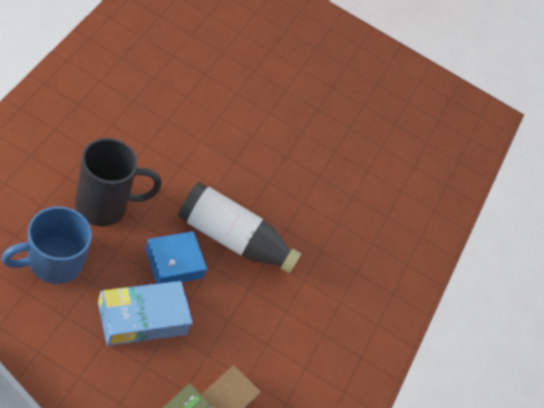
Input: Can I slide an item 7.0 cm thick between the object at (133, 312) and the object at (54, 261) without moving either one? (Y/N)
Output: N
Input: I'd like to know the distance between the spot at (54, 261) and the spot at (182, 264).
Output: Approx. 16.5 cm
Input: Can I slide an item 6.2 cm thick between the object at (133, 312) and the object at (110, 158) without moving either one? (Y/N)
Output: Y
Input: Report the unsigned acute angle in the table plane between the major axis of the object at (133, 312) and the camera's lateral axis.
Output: Approx. 17°
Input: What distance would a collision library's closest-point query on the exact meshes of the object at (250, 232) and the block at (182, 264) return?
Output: Approx. 1.0 cm
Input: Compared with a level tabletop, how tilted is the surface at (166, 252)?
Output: Approx. 0°
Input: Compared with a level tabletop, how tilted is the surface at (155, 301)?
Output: Approx. 0°
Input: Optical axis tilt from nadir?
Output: Approx. 38°
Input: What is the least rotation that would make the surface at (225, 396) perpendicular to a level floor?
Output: Approx. 90°
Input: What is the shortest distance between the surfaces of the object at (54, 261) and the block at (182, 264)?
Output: Approx. 7.9 cm
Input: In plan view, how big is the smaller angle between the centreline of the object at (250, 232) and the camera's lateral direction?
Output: Approx. 27°
